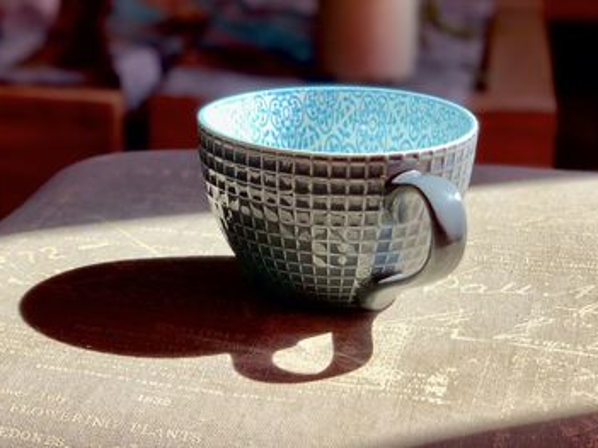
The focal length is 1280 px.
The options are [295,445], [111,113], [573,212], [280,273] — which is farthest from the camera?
[111,113]

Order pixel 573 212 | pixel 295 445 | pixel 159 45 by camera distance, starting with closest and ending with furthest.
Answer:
pixel 295 445 < pixel 573 212 < pixel 159 45

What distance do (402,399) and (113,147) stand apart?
690 mm

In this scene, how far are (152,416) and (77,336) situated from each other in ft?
0.23

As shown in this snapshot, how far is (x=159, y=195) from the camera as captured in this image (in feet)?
2.15

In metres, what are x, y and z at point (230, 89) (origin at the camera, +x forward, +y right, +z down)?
(1.09, -0.06, -0.11)

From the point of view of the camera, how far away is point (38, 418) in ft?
1.39

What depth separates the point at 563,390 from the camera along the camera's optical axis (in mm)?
445

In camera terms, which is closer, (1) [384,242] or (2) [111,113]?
(1) [384,242]

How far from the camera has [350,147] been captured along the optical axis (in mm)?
557

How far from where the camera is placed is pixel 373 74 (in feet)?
3.73

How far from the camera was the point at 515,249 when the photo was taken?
58 cm

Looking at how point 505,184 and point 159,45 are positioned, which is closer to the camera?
point 505,184

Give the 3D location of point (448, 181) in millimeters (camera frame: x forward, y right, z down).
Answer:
(465, 54, -15)

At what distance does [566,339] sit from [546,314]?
0.02 metres

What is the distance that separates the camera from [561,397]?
44cm

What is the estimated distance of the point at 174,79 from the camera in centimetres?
111

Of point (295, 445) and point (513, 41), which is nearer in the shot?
point (295, 445)

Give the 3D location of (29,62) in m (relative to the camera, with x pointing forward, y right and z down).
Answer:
(1.20, -0.25, -0.15)

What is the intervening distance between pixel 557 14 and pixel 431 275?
1.11 metres

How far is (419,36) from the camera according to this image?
50.2 inches

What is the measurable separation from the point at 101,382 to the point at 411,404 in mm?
108

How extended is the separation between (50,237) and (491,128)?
544mm
